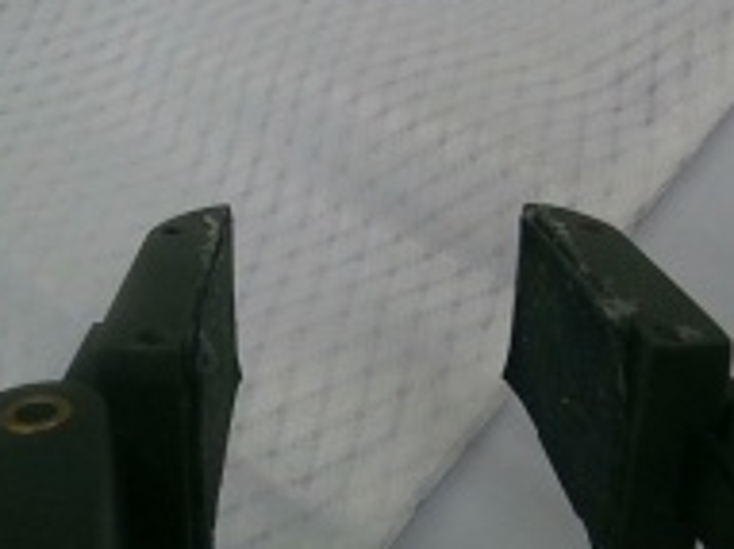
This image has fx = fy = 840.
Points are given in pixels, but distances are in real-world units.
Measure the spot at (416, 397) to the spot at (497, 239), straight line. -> approx. 33 millimetres
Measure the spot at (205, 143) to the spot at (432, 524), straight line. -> approx. 90 millimetres
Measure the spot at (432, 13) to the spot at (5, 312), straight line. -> approx. 110 millimetres
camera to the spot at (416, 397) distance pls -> approx. 147 millimetres
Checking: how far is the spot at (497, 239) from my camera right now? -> approx. 156 millimetres
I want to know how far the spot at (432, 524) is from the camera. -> approx. 138 millimetres
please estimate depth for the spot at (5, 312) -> approx. 164 millimetres
